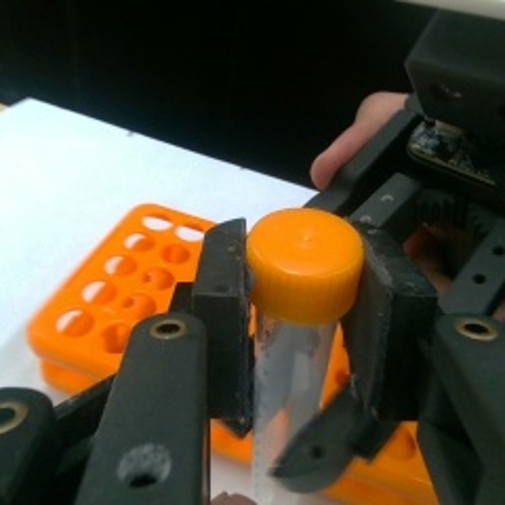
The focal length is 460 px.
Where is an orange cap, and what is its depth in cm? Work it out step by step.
Position in the image: (304, 243)
Edges: (249, 266), (360, 266)
Span in pixels = 360 - 249 = 111 px
Real span ~ 2.2 cm
Depth = focal length * real span / span in pixels = 460 * 2.2 / 111 = 9.1 cm
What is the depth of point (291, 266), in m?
0.089
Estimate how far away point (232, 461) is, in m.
0.228
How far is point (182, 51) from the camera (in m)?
1.068
